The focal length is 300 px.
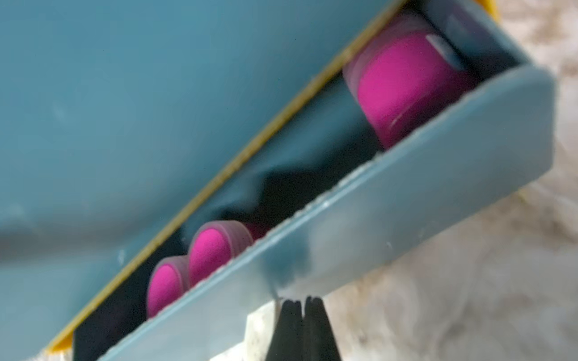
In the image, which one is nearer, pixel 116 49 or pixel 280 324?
pixel 116 49

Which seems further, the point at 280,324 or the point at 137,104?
the point at 280,324

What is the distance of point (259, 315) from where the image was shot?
110 mm

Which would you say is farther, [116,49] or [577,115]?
[577,115]

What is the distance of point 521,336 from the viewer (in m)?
0.091

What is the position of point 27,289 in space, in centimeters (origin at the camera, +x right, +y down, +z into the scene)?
(-6.1, 2.3, 7.7)

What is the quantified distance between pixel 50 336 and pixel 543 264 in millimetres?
157

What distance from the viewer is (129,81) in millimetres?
41

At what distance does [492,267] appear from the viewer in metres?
0.096

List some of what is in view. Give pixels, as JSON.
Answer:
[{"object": "bottom drawer", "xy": [416, 184]}]

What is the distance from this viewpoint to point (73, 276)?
0.080m

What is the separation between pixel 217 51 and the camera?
0.041 m

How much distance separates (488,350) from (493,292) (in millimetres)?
16

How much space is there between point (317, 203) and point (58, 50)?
4.7 cm

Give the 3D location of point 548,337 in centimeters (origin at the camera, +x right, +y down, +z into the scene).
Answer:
(7.4, 4.1, 8.7)

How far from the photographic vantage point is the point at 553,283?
8.7 centimetres

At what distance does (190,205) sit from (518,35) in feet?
0.392

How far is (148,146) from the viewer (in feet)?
0.165
